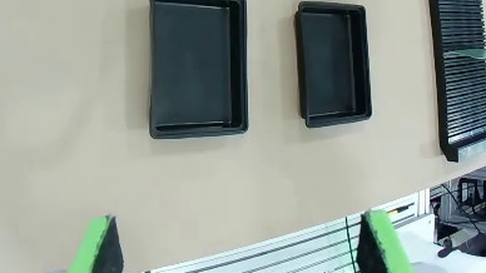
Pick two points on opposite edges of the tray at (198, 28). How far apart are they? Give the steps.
Physical size: about 12.7 cm
Edges: (152, 63), (246, 63)
Apparent size = 246 - 152 = 94 px
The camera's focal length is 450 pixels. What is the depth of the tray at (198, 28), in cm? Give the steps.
Depth = focal length * physical size / apparent size = 450 * 12.7 / 94 = 60.8 cm
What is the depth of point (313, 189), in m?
0.703
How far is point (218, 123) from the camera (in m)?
0.619
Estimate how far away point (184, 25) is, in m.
0.599
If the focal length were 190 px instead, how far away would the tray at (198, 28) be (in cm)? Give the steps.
Depth = focal length * physical size / apparent size = 190 * 12.7 / 94 = 25.7 cm
